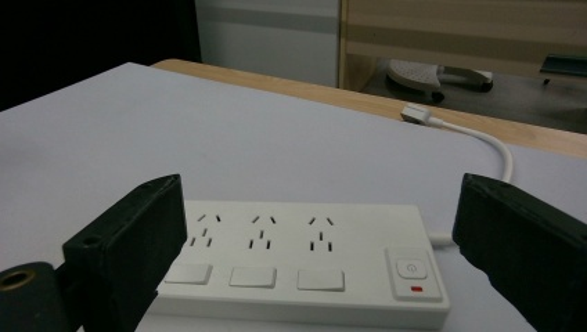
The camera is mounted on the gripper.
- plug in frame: Yes
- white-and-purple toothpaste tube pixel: Not in view
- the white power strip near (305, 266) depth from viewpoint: 200 millimeters
